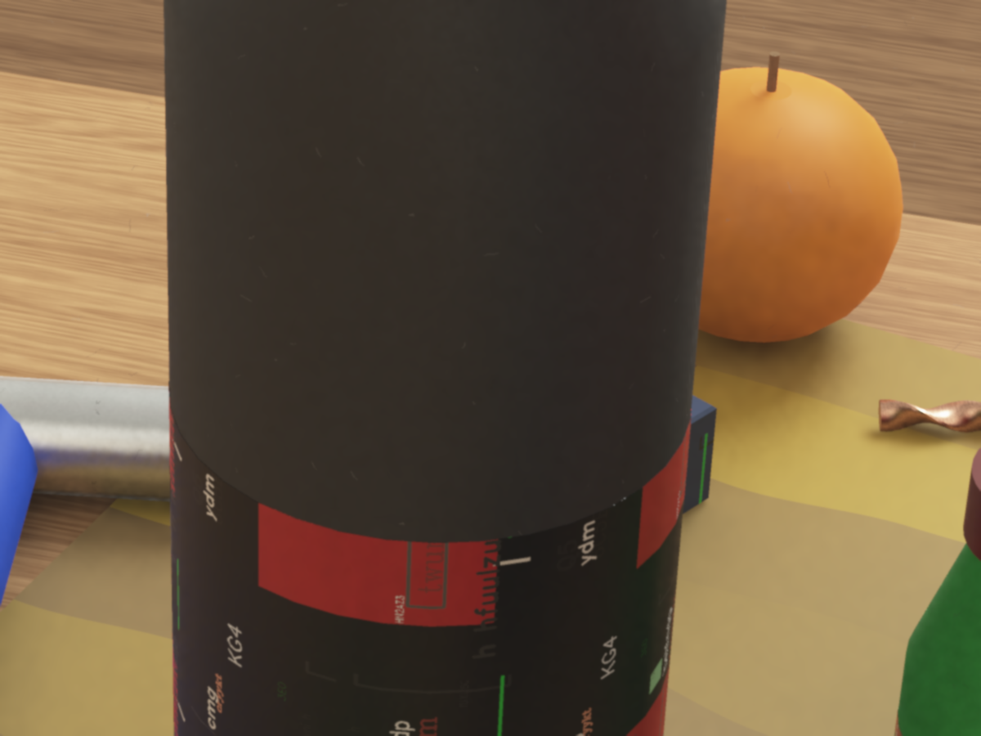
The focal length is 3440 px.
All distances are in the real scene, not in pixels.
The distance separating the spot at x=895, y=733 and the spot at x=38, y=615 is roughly 228 mm.
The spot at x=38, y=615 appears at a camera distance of 774 mm.
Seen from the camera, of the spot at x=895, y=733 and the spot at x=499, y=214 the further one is the spot at x=895, y=733.
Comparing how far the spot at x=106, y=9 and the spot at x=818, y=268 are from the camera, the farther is the spot at x=106, y=9.
